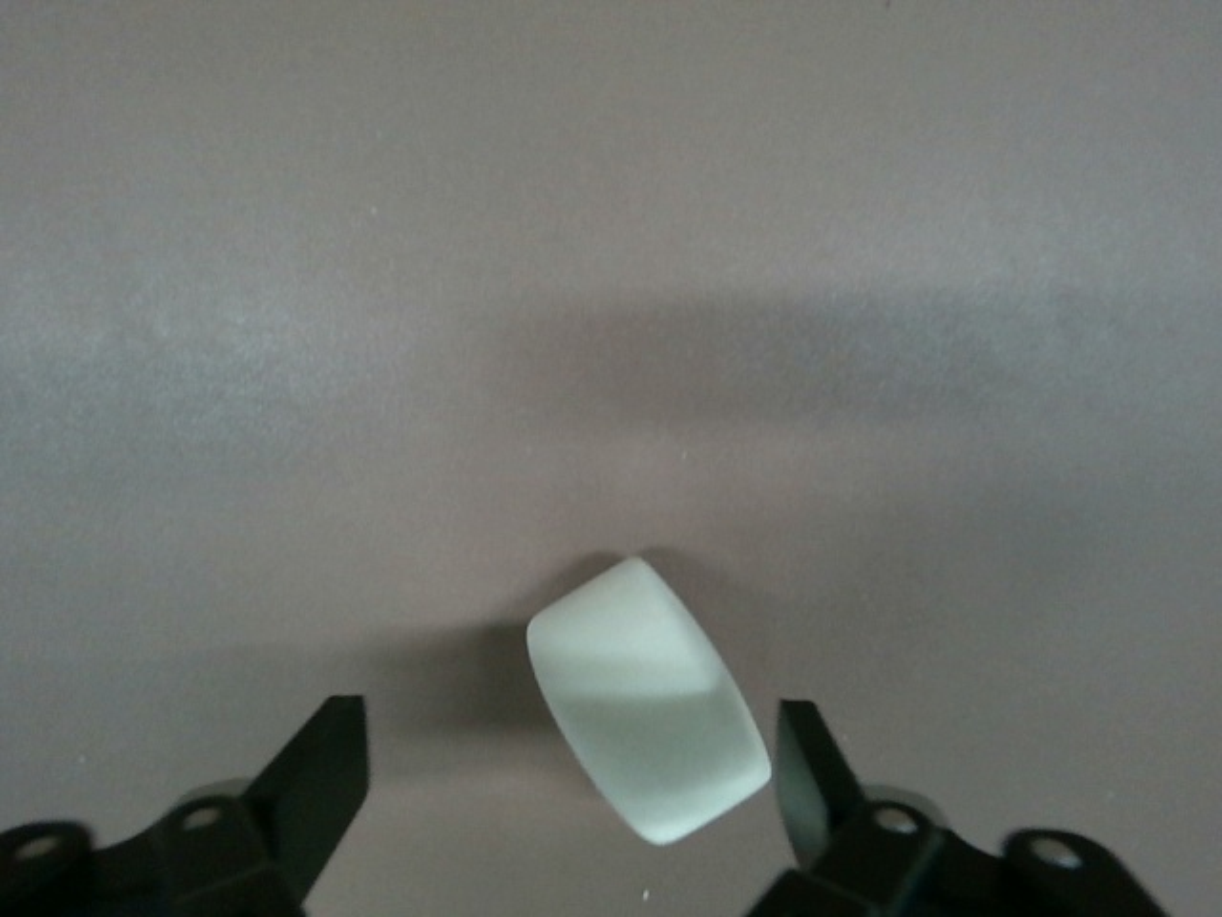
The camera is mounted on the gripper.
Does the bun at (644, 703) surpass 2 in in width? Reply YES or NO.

NO

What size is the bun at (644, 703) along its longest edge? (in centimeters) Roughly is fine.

6 cm

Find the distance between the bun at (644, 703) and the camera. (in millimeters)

151 mm

